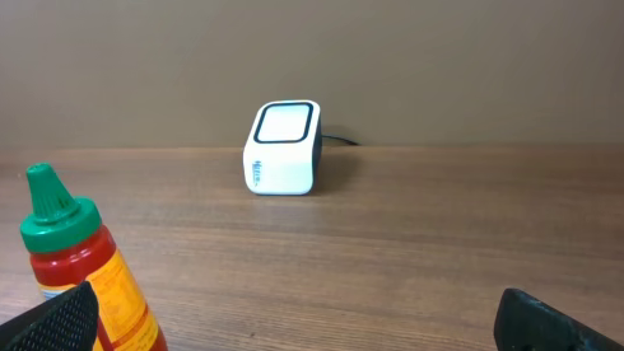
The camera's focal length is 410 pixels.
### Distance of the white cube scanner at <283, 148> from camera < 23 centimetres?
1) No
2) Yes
1

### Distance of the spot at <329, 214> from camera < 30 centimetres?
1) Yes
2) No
2

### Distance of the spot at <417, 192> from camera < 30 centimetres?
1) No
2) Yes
1

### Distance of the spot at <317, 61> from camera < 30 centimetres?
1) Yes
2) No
2

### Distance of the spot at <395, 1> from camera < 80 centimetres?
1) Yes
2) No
1

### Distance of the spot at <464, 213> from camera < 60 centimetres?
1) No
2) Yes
2

